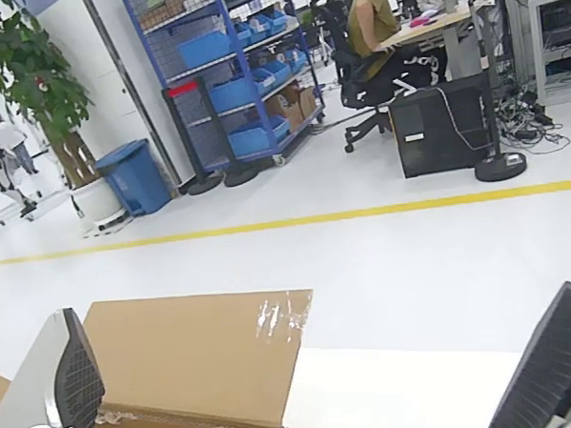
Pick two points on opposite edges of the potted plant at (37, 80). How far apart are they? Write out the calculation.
True span ≈ 53.1 cm
Opposite edges: (7, 102), (66, 59)
Span in pixels = √((66 − 7)² + (102 − 59)²) = 73 px
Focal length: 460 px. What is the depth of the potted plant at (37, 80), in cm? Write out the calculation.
Depth = focal length × true span ÷ span in pixels = 460 × 53.1 ÷ 73 = 334.6 cm
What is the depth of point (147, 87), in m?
3.624
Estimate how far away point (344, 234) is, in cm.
231.0
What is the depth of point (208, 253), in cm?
272.2
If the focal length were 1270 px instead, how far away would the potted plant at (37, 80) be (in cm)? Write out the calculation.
Depth = focal length × true span ÷ span in pixels = 1270 × 53.1 ÷ 73 = 923.8 cm
